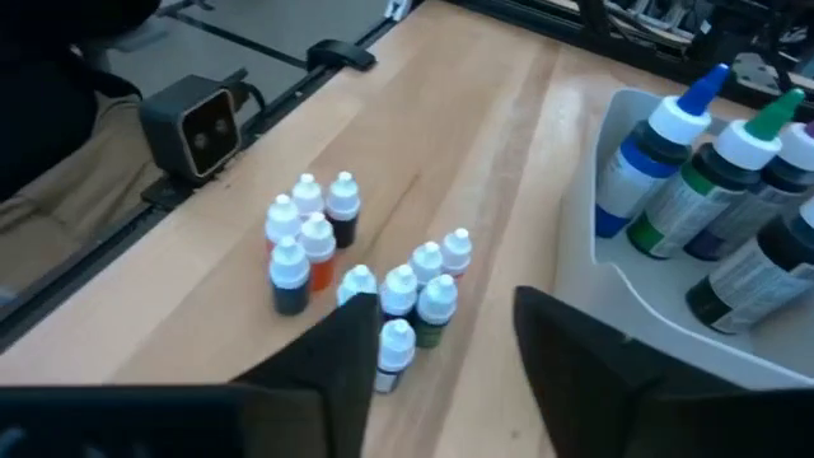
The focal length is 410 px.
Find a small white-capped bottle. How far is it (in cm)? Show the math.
Position in the image: (360, 271)
Edge pixels: (337, 290), (374, 276)
Size in the image = √((374 − 337)² + (290 − 276)²) = 40 px
Actual size ≈ 1.8 cm
Distance = focal length × actual size ÷ size in the image = 410 × 1.8 ÷ 40 = 18.4 cm
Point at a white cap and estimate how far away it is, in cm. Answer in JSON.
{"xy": [397, 336], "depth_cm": 16.3}
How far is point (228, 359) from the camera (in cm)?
18.8
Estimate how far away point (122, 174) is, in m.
0.495
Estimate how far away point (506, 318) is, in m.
0.230
